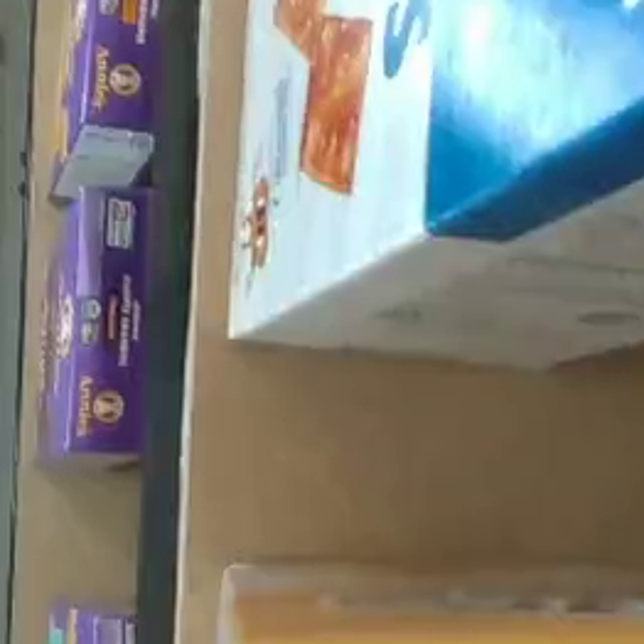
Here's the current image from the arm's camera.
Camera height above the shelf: 32.1 centimetres
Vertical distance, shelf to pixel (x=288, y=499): 0.0 centimetres
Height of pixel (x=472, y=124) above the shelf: 15.0 centimetres
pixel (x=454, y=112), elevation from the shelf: 14.2 centimetres
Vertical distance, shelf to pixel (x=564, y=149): 17.7 centimetres
